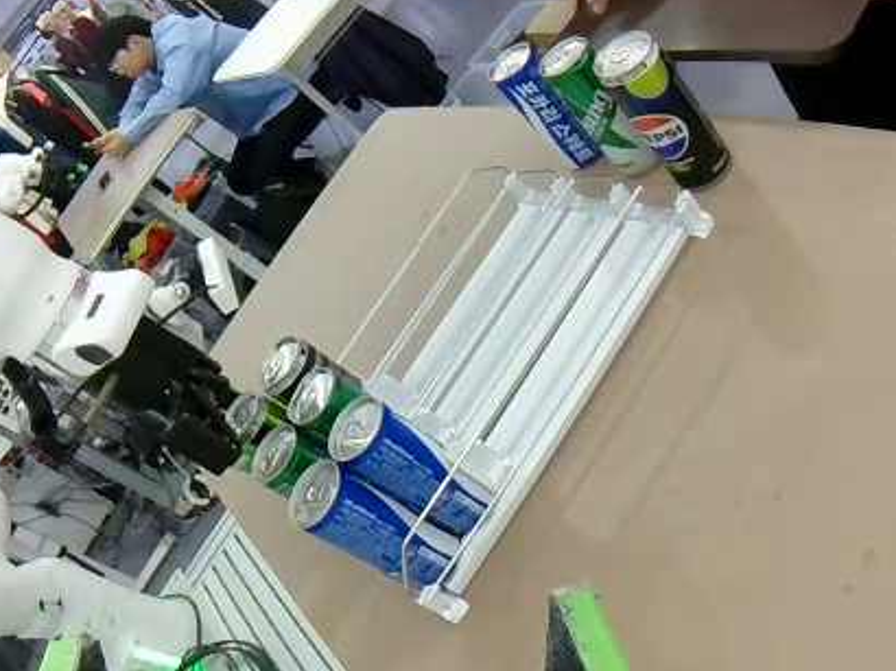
Moving the green can near (x=567, y=66) only sideways to close the gap with the blue can near (x=333, y=505), does it go right or left? left
To crop this photo so the green can near (x=567, y=66) stays in but the blue can near (x=333, y=505) is cut off, which side should I trim from, right or left? left
In a left-to-right mirrored copy of this picture, which half holds the Pepsi can near (x=630, y=66): left or right? left
If you convert top-origin pixel y to y-up coordinates using y' = height - y, which has the larger y', the Pepsi can near (x=630, y=66) or the blue can near (x=333, y=505)? the Pepsi can
